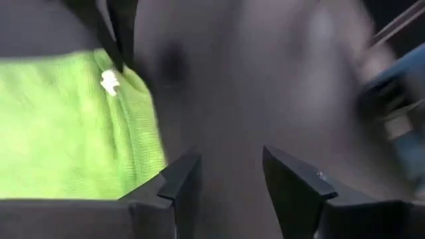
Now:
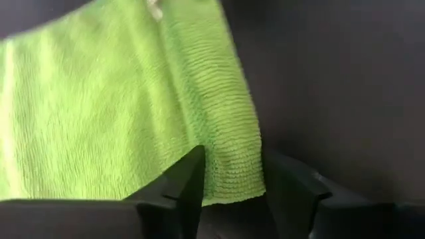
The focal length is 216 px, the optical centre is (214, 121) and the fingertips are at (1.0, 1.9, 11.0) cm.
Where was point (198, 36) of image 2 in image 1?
[140, 111]
